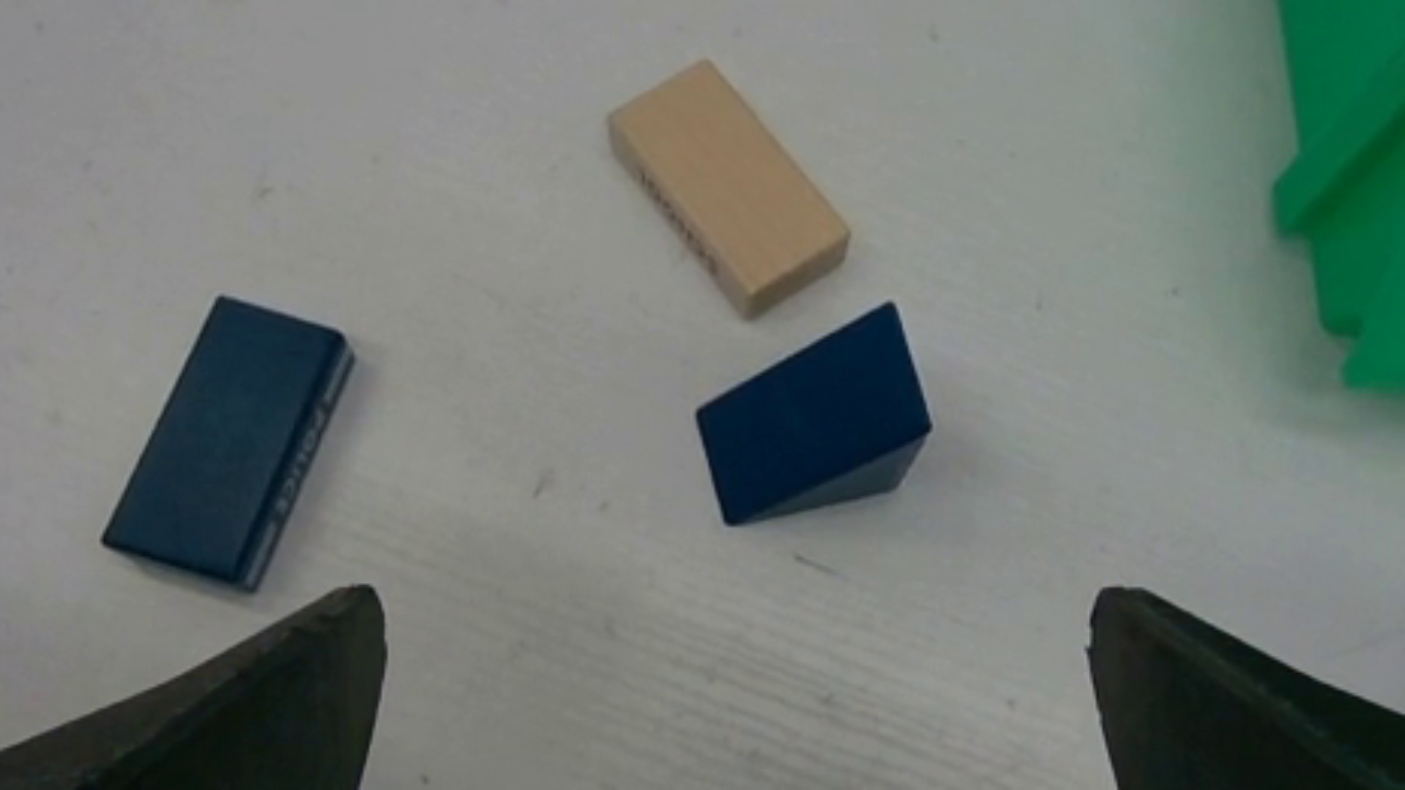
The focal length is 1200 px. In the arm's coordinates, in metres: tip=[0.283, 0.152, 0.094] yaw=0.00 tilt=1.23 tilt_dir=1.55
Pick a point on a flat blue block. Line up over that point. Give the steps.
Flat blue block: pixel (228, 440)
Where the gripper would land: (723, 711)
Gap right in the image ≈ -0.104 m
Gap up in the image ≈ 0.053 m
Image right, in the arm's axes = (cos(yaw), sin(yaw)) = (cos(0.00), sin(0.00)) = (1.000, 0.000)
Image up, in the arm's axes = (-sin(yaw), cos(yaw)) = (0.000, 1.000)
Move = gap right * image right + gap up * image up = -0.104 * (1.000, 0.000) + 0.053 * (0.000, 1.000) = (-0.104, 0.053) m
Goal = tip + move = (0.283, 0.152) + (-0.104, 0.053) = (0.179, 0.205) m
Distance to move = sqrt((-0.104)^2 + 0.053^2) = 0.117 m
Already lined up (within 0.02 m)? 0.117 >= 0.02, so no
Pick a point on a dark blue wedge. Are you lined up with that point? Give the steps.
Dark blue wedge: pixel (816, 416)
Where the gripper would land: (723, 711)
Gap right in the image ≈ 0.019 m
Gap up in the image ≈ 0.057 m
Image right, in the arm's axes = (cos(yaw), sin(yaw)) = (cos(0.00), sin(0.00)) = (1.000, 0.000)
Image up, in the arm's axes = (-sin(yaw), cos(yaw)) = (0.000, 1.000)
Move = gap right * image right + gap up * image up = 0.019 * (1.000, 0.000) + 0.057 * (0.000, 1.000) = (0.019, 0.057) m
Goal = tip + move = (0.283, 0.152) + (0.019, 0.057) = (0.302, 0.209) m
Distance to move = sqrt(0.019^2 + 0.057^2) = 0.060 m
Lined up (within 0.02 m)? 0.060 >= 0.02, so no
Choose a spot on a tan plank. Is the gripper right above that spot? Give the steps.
Tan plank: pixel (728, 186)
Where the gripper would land: (723, 711)
Gap right in the image ≈ 0.000 m
Gap up in the image ≈ 0.117 m
Image right, in the arm's axes = (cos(yaw), sin(yaw)) = (cos(0.00), sin(0.00)) = (1.000, 0.000)
Image up, in the arm's axes = (-sin(yaw), cos(yaw)) = (0.000, 1.000)
Move = gap right * image right + gap up * image up = 0.000 * (1.000, 0.000) + 0.117 * (0.000, 1.000) = (0.000, 0.117) m
Goal = tip + move = (0.283, 0.152) + (0.000, 0.117) = (0.283, 0.269) m
Distance to move = sqrt(0.000^2 + 0.117^2) = 0.117 m
Lined up (within 0.02 m)? 0.117 >= 0.02, so no
